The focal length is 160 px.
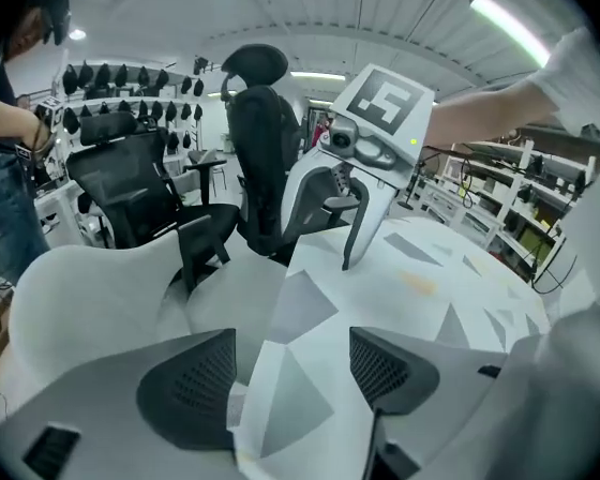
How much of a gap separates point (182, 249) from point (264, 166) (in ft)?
1.251

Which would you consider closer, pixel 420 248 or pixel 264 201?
pixel 420 248

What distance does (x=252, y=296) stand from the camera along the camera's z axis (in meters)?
0.450

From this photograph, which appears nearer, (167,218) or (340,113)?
(340,113)

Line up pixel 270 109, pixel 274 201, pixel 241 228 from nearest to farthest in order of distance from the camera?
1. pixel 270 109
2. pixel 274 201
3. pixel 241 228

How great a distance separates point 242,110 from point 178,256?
0.508m

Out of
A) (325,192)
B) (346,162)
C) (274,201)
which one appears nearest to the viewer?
(346,162)

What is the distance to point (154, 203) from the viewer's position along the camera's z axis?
2.451 ft

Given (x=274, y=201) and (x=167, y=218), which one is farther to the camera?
(x=167, y=218)

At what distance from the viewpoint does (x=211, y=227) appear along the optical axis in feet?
1.529

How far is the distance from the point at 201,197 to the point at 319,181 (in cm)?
97.7

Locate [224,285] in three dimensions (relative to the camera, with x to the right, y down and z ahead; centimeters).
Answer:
(-24.1, 14.4, 47.4)

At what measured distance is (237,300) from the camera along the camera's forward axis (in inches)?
17.08

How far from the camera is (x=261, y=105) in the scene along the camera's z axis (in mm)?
392

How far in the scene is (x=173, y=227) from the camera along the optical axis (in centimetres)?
72.1

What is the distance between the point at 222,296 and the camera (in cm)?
44.2

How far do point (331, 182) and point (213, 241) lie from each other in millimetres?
441

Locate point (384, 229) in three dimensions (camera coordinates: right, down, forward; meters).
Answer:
(0.175, -0.023, 0.314)

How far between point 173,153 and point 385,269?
9.327ft

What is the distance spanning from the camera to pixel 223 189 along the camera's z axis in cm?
257.7

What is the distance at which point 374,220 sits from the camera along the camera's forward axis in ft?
0.476

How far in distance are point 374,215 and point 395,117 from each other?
0.289ft

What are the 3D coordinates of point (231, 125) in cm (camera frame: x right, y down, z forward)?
(-27.0, -46.0, 54.9)
